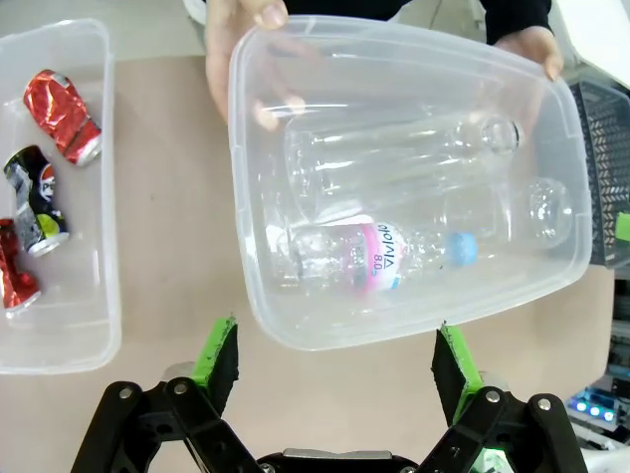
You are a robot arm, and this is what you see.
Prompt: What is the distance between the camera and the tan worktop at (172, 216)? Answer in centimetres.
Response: The camera is separated from the tan worktop at (172, 216) by 37.8 centimetres.

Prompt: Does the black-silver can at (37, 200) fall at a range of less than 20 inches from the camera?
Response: Yes

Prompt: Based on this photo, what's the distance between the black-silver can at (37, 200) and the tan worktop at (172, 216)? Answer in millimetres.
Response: The tan worktop at (172, 216) lies at a distance from the black-silver can at (37, 200) of about 156 millimetres.

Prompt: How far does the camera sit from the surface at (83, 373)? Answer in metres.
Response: Measured from the camera, the surface at (83, 373) is 0.342 metres away.

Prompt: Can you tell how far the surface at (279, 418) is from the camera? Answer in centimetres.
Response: In camera coordinates, the surface at (279, 418) has a depth of 40.6 centimetres.

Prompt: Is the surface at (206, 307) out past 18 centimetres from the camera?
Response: Yes

